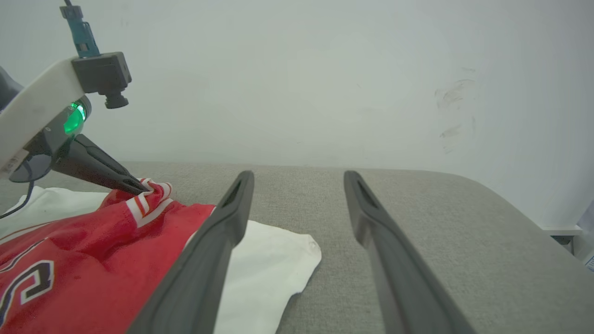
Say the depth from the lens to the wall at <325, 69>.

Around 49.6 cm.

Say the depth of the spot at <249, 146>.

Around 58.5 cm.

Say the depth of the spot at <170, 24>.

Around 46.8 cm.

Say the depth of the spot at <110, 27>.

Around 47.5 cm.

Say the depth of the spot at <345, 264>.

Around 22.0 cm.

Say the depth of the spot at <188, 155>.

Around 60.4 cm.

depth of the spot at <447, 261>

Around 22.9 cm.

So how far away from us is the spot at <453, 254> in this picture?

Around 23.7 cm.

